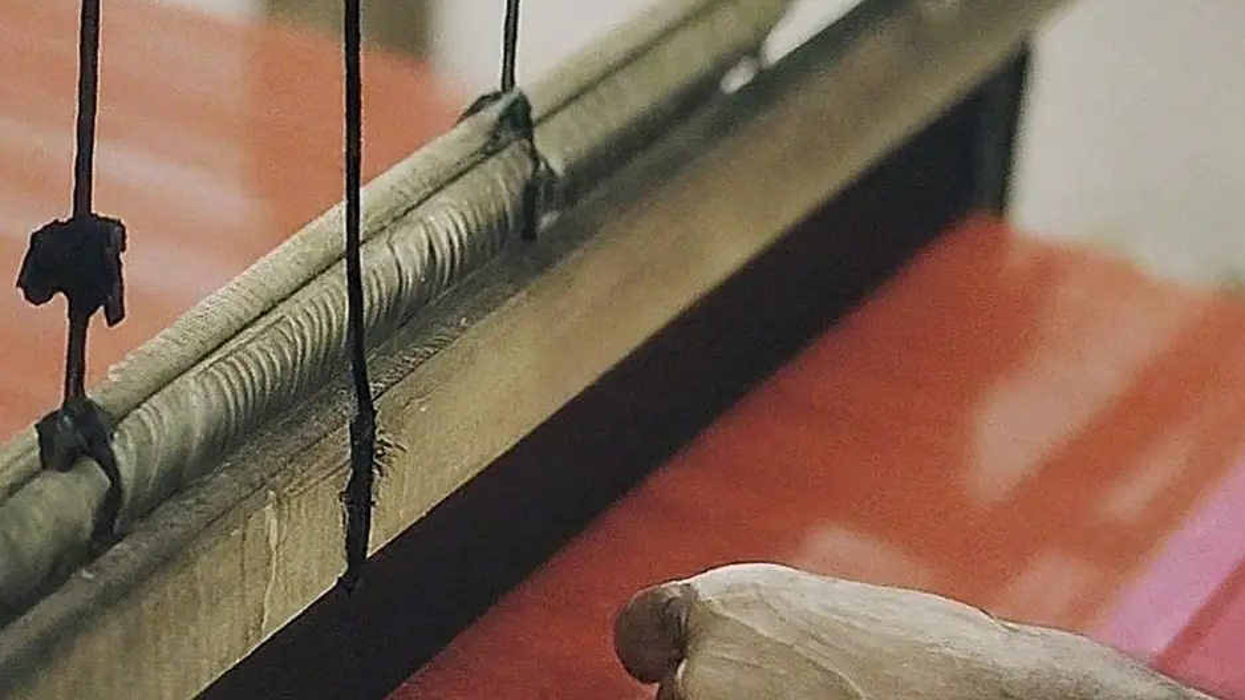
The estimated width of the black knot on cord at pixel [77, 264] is 0.030 m.
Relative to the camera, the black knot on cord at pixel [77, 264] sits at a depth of 1.146 m.
